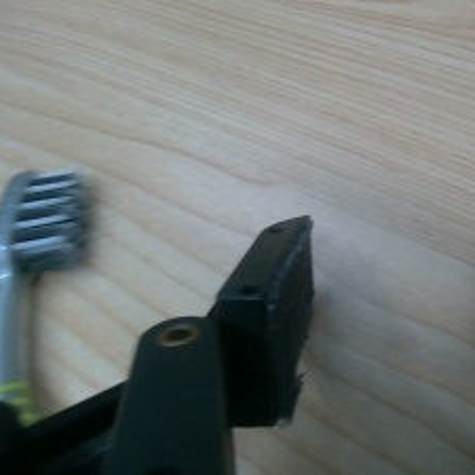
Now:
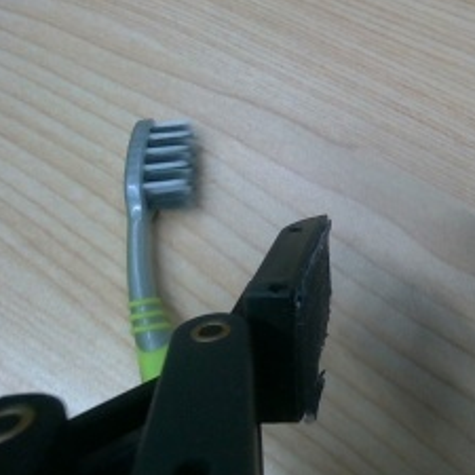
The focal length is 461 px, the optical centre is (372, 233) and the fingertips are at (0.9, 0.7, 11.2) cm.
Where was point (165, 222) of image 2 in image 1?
[47, 287]
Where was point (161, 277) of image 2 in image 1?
[36, 354]
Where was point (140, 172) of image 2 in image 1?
[10, 230]
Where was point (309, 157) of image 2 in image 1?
[219, 199]
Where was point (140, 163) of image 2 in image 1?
[11, 221]
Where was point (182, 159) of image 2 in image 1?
[62, 213]
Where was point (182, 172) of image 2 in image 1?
[62, 227]
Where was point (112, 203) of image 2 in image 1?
out of view
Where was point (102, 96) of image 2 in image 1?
out of view
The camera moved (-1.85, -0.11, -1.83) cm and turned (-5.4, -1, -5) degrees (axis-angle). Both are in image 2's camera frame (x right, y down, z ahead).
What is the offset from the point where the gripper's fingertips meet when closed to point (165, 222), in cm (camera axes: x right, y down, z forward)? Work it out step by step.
Match in image 1: (47, 287)
Lens distortion: small
Without the rotation = (47, 287) rotated by (5.4, 1, 5) degrees = (59, 215)
Shift in x = 59 - 165 = -106 px
Pixels from centre = 59 - 372 = -313 px
Depth = (focal length * move right - pixels from centre * move ahead) / shift = (461 * (-1.85) - (-313) * (-1.83)) / (-106) = (-852.85 - 572.79) / (-106) = -1425.64 / (-106) = 13.4 cm
Right of the camera = (x - centre x) * depth / focal length = (165 - 372) * 13.4 / 461 = -6.0 cm
Down from the camera = (y - centre y) * depth / focal length = (222 - 233) * 13.4 / 461 = -0.3 cm
From the fingertips = (right, down, depth) - fingertips = (-6.0, -0.3, 13.4) - (0.9, 0.7, 11.2) = (-6.9, -1.0, 2.2) cm
Would the fingertips close on that exact spot? no
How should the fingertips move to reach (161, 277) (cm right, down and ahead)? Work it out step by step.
Match in image 1: (36, 354)
Lens distortion: small
Without the rotation = (36, 354) rotated by (5.4, 1, 5) degrees = (47, 279)
Shift in x = 47 - 161 = -114 px
Pixels from centre = 47 - 372 = -325 px
Depth = (focal length * move right - pixels from centre * move ahead) / shift = (461 * (-1.85) - (-325) * (-1.83)) / (-114) = (-852.85 - 594.75) / (-114) = -1447.6 / (-114) = 12.7 cm
Right of the camera = (x - centre x) * depth / focal length = (161 - 372) * 12.7 / 461 = -5.8 cm
Down from the camera = (y - centre y) * depth / focal length = (277 - 233) * 12.7 / 461 = 1.2 cm
From the fingertips = (right, down, depth) - fingertips = (-5.8, 1.2, 12.7) - (0.9, 0.7, 11.2) = (-6.7, 0.5, 1.5) cm
Would the fingertips close on that exact spot? no
